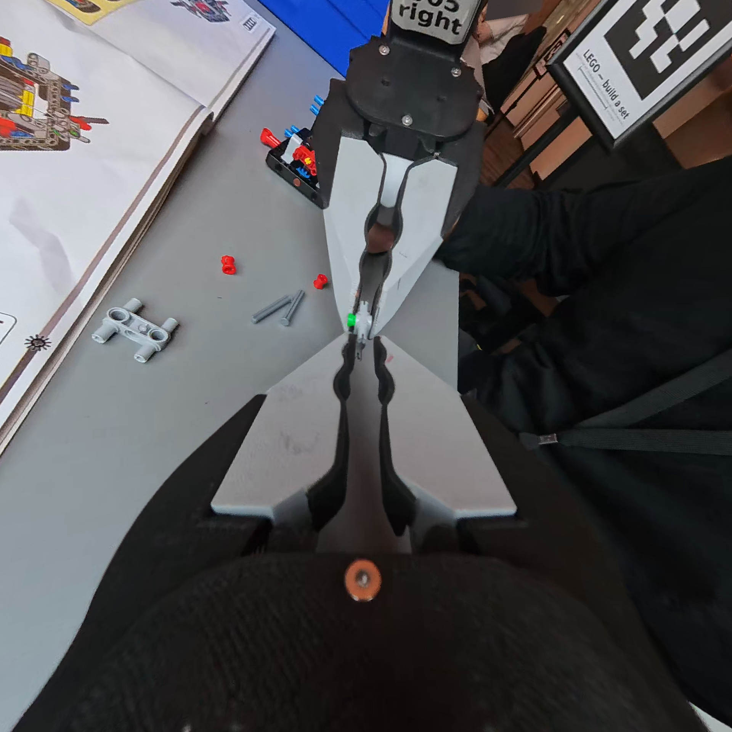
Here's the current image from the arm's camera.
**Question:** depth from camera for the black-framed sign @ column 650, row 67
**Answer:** 599 millimeters

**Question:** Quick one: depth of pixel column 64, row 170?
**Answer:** 141 millimeters

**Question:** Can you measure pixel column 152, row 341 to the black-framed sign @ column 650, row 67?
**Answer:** 981 millimeters

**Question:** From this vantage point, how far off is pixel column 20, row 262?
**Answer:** 119 millimeters

